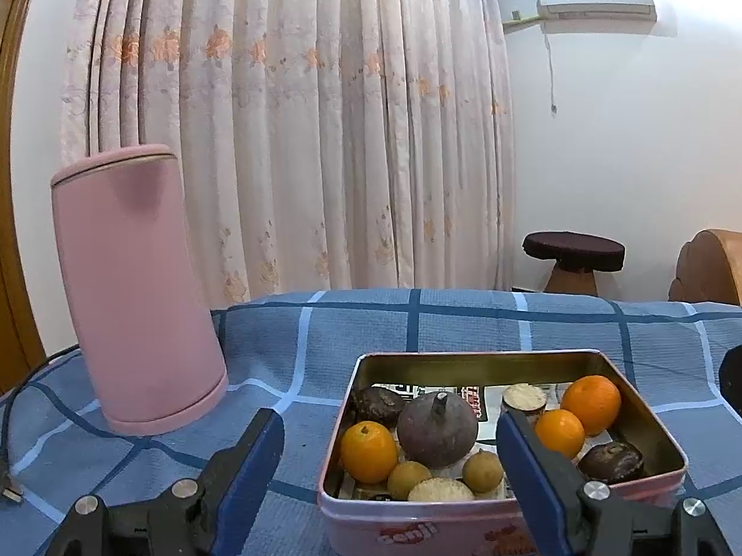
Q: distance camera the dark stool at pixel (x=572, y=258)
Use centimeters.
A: 180.6
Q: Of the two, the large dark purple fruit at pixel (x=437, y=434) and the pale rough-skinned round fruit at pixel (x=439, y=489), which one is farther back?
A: large dark purple fruit
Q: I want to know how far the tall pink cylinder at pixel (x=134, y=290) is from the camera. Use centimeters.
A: 22.7
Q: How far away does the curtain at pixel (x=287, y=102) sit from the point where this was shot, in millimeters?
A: 996
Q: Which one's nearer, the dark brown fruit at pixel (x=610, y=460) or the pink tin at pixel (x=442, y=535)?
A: pink tin
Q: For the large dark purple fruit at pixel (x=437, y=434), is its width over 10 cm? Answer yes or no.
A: no
